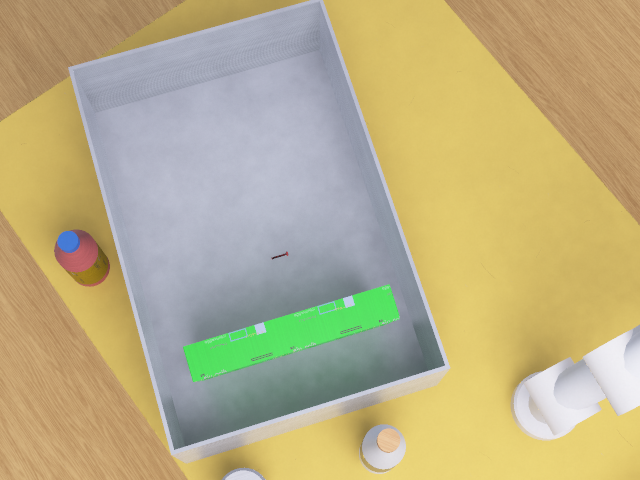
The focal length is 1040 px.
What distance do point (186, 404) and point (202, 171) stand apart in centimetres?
37.9

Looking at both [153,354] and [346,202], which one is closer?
[153,354]

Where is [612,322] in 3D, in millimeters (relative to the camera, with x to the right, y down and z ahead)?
(459, 130, 1632)

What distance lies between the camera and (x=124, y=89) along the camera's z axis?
1.676m

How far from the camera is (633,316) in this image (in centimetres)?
163.5

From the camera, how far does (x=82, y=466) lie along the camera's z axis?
2419 mm

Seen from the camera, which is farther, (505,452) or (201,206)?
(201,206)

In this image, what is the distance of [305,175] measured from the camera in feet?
5.560

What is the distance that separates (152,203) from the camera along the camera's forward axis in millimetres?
1681

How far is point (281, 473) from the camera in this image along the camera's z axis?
1.567 meters

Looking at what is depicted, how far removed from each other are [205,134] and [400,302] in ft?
1.391

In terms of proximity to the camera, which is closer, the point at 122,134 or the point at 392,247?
the point at 392,247

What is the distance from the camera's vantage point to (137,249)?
165.9 centimetres

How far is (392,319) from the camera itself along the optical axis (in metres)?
1.423

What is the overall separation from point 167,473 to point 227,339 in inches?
43.72

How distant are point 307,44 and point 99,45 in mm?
1152

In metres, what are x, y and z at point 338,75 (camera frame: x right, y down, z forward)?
(0.029, -0.258, 1.628)
